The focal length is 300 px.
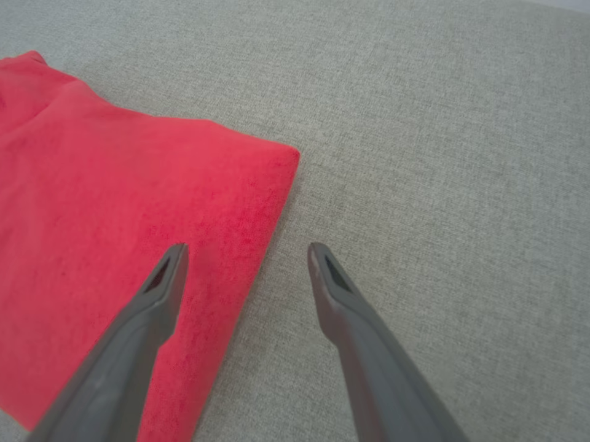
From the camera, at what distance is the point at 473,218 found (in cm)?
14.4

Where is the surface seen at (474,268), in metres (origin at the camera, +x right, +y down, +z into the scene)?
(0.075, 0.020, 0.136)

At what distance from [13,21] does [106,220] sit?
0.843ft

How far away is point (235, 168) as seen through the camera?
4.87 inches

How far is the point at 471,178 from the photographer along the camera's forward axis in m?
0.15

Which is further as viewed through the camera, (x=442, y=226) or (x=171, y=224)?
(x=442, y=226)

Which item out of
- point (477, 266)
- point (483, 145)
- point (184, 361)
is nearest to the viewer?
point (184, 361)

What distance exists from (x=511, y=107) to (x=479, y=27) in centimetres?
6.8

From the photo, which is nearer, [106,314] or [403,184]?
[106,314]

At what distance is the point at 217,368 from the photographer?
0.397ft

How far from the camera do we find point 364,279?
135 millimetres

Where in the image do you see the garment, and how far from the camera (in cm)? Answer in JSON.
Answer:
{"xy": [78, 221], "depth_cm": 12.2}

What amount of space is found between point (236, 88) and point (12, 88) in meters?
0.12

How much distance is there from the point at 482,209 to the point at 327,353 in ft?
0.31

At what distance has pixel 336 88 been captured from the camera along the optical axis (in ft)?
0.57

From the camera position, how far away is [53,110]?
0.444 ft

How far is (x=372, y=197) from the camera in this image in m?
0.15

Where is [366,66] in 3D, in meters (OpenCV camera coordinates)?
(0.041, -0.090, 0.181)
